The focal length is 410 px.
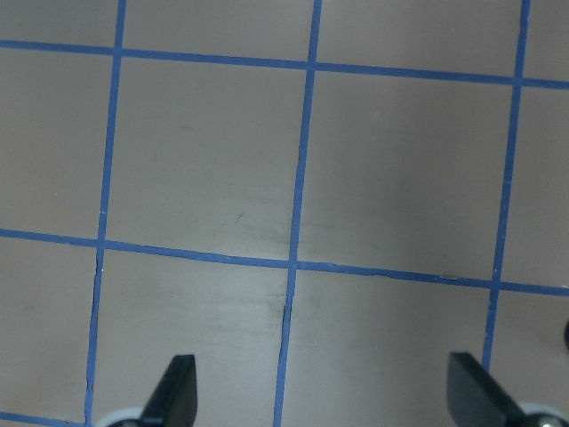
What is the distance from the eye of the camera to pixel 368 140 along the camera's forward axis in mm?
490

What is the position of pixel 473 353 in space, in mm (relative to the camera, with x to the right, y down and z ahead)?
(221, 168, 490)

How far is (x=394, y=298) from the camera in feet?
1.62

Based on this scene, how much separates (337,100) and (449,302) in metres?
0.28

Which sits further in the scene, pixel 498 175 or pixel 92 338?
pixel 92 338

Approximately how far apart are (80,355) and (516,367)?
53.6 centimetres

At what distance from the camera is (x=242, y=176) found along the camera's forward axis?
19.73 inches

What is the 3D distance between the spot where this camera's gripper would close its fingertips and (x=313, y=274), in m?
0.34

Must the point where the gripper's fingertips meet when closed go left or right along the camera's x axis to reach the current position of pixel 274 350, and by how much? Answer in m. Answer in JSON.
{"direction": "left", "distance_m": 0.029}

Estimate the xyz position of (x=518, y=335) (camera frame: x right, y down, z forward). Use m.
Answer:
(0.273, 0.146, 0.486)

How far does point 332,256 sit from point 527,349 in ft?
0.83

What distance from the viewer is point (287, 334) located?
503 millimetres

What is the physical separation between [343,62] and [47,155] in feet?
1.26

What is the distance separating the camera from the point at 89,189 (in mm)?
514

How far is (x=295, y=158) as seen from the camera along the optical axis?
0.50m

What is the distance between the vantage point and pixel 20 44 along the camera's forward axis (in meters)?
0.51

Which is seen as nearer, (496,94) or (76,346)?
(496,94)

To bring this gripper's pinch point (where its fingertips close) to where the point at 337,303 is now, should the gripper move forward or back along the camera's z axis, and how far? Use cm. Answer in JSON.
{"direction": "forward", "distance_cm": 33.8}

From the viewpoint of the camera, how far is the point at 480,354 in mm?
489

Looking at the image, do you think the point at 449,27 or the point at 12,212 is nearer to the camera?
the point at 449,27

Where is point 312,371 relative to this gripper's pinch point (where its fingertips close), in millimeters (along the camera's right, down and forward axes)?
(18, 136, 343)

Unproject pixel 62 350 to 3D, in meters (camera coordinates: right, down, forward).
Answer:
(-0.288, 0.175, 0.523)

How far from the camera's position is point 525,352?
0.49 metres

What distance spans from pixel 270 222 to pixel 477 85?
11.49 inches

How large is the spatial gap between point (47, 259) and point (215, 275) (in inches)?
8.53
